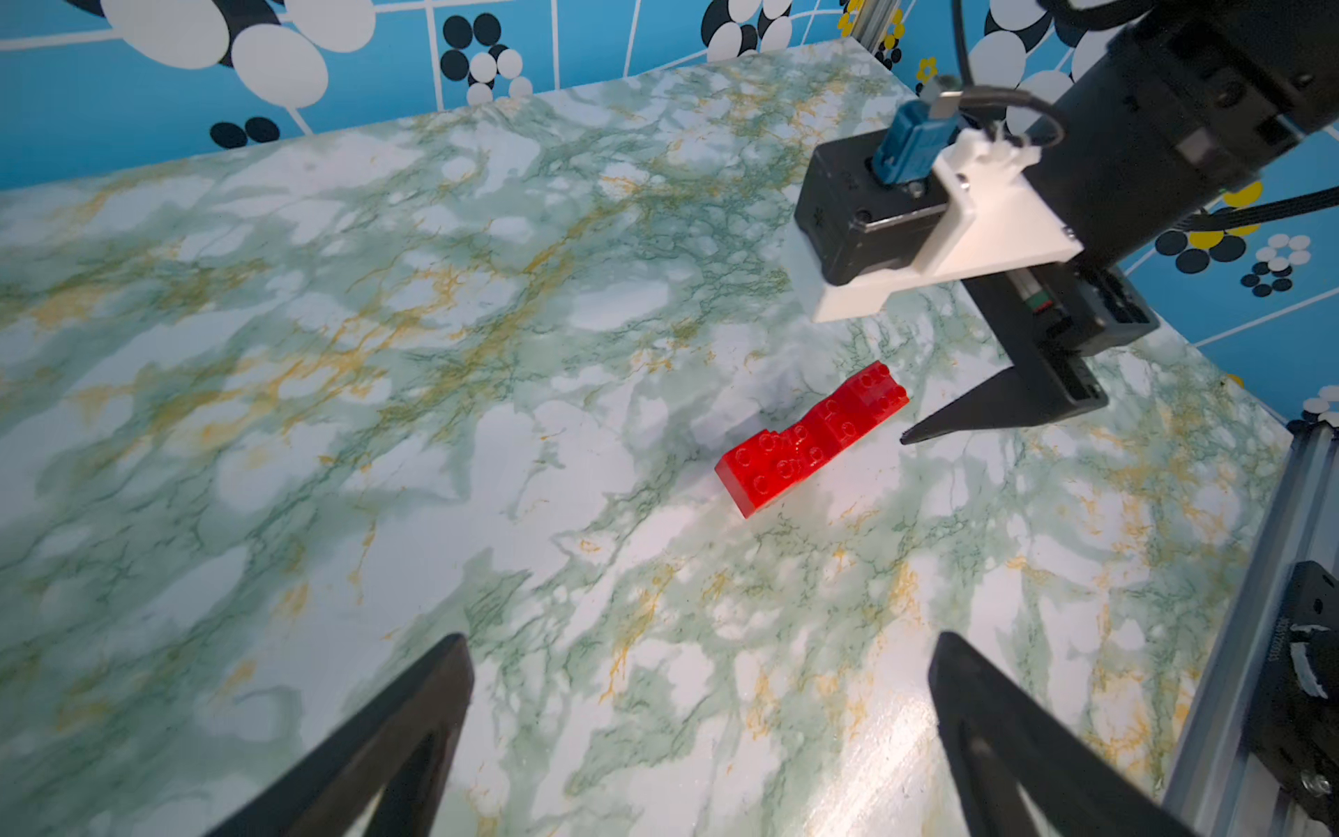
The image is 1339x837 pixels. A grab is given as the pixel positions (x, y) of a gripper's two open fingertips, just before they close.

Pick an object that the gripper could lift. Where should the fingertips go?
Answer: [[799, 380], [871, 474]]

